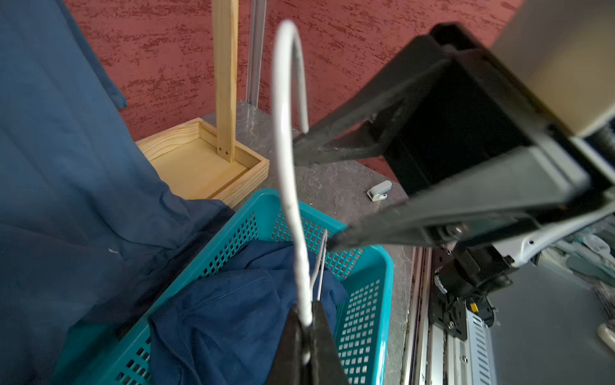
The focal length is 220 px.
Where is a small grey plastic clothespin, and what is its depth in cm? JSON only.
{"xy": [376, 193], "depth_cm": 60.3}
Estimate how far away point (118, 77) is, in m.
0.435
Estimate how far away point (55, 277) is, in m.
0.159
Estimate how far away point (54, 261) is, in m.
0.161
